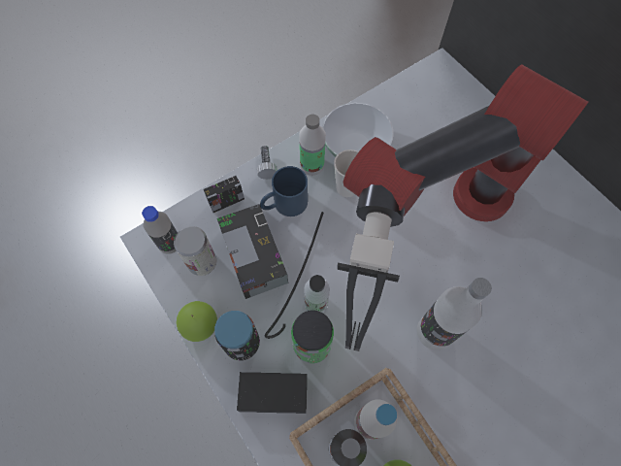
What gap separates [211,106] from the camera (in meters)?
2.098

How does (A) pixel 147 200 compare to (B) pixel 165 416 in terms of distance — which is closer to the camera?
(B) pixel 165 416

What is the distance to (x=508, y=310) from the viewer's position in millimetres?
1034

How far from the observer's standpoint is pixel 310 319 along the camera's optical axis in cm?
88.9

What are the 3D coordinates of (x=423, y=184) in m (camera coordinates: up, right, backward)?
(0.078, 0.183, -0.788)

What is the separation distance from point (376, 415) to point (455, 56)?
3.259ft

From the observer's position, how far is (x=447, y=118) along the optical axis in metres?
1.240

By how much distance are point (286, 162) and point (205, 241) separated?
32.5 centimetres

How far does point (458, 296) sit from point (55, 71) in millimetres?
2117

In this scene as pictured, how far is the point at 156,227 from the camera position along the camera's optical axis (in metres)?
0.978

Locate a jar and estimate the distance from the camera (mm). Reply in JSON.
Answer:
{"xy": [237, 335], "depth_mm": 887}

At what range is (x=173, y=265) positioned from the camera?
3.522ft

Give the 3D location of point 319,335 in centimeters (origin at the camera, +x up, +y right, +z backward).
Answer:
(-18.5, 1.7, -87.7)

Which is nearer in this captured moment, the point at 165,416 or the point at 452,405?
the point at 452,405

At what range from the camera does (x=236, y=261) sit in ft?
3.330

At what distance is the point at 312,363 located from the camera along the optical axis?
981 millimetres

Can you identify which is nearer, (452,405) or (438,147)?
(438,147)

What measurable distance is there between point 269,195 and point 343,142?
0.881 feet
